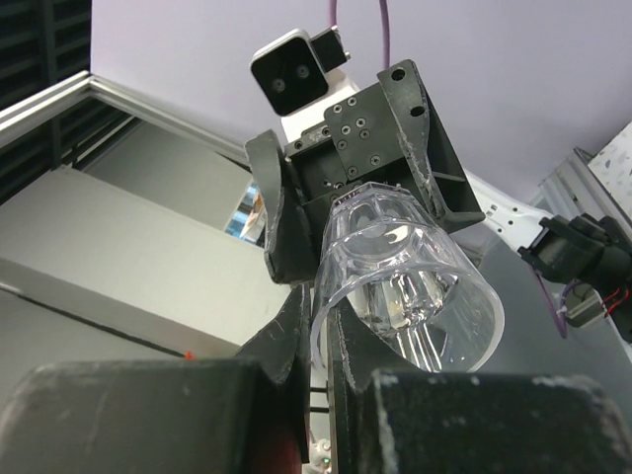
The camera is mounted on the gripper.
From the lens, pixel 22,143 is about 2422 millimetres away.
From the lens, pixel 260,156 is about 237 millimetres away.
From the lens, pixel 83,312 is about 2496 millimetres away.
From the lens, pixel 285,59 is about 248 millimetres away.
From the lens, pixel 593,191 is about 648 millimetres away.
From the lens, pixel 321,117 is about 260 millimetres away.
